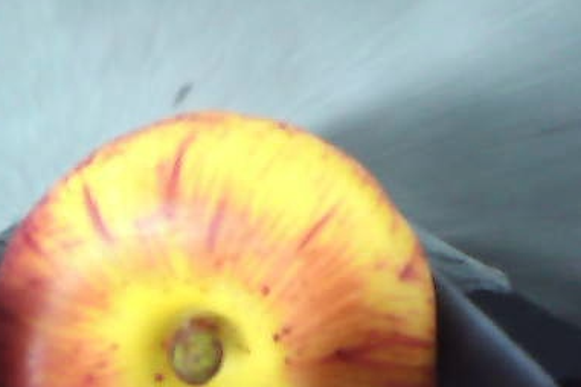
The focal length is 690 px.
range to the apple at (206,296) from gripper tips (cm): 4.9
